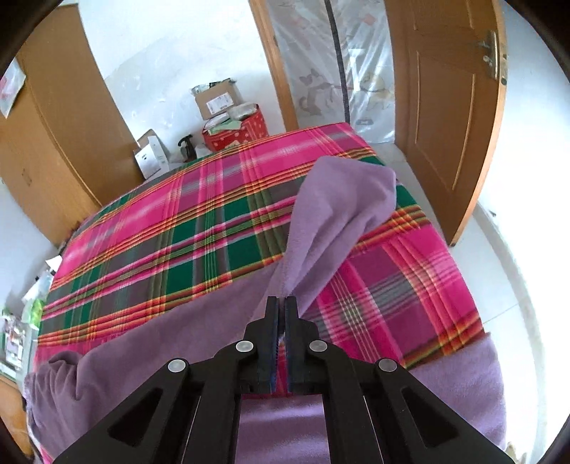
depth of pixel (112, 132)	87 centimetres
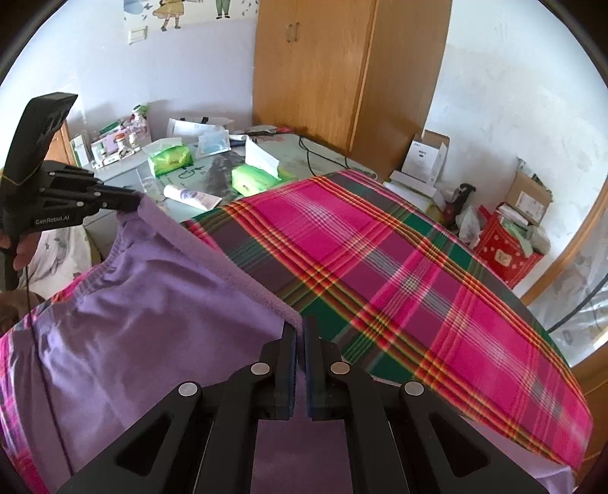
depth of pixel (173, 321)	18 centimetres
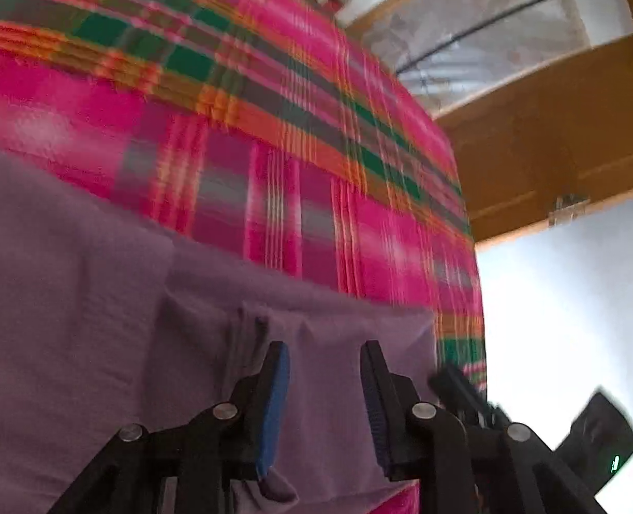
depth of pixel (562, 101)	104 centimetres
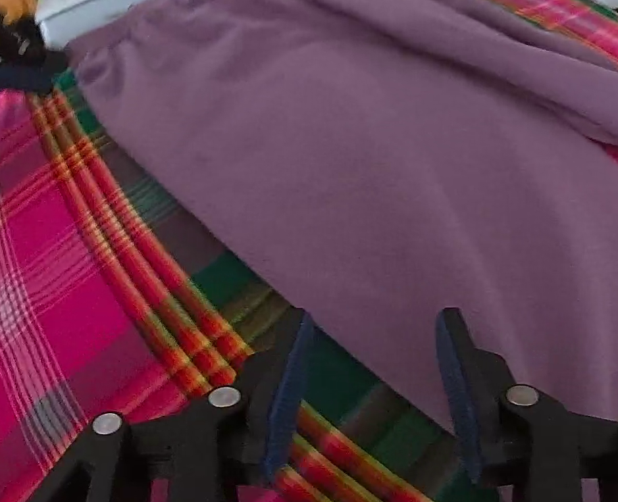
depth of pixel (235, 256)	18 centimetres
